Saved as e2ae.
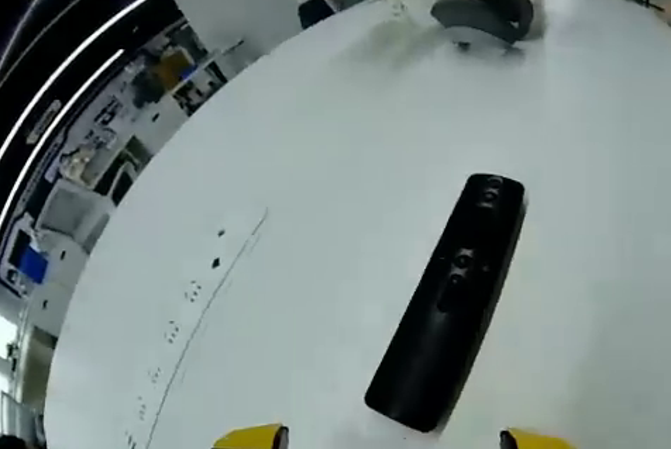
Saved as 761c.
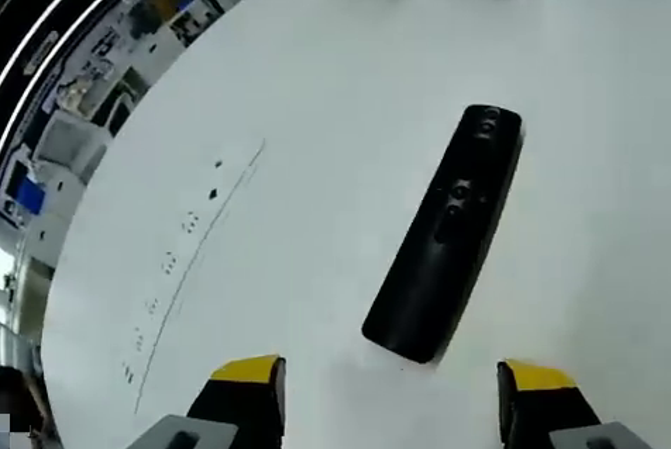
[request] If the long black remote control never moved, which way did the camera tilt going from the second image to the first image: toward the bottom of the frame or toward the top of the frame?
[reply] toward the top of the frame
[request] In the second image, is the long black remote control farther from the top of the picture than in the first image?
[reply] no
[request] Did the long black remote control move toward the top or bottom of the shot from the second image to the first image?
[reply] bottom
